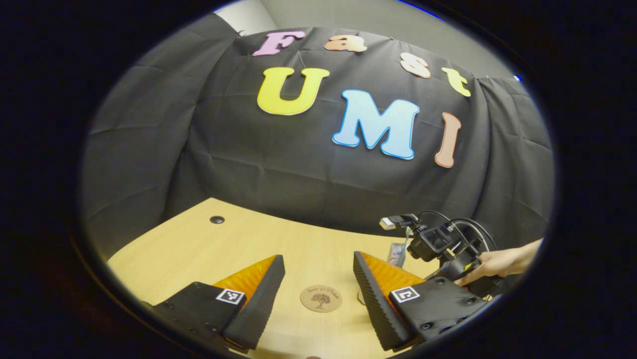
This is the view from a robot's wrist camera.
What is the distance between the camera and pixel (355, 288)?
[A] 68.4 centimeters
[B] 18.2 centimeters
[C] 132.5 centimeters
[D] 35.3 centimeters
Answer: D
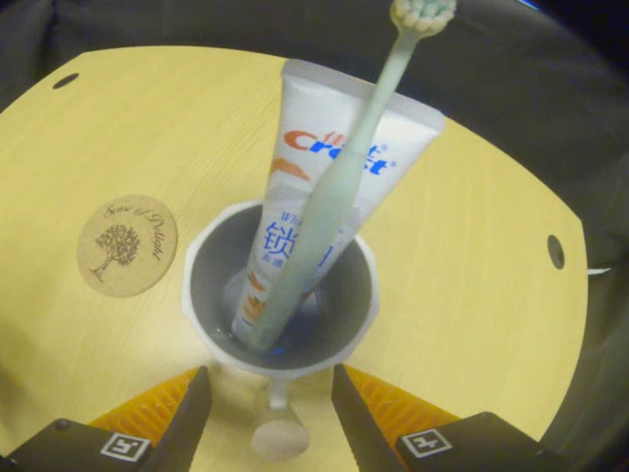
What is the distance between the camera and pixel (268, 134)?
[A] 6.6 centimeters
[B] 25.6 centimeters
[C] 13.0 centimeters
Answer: B
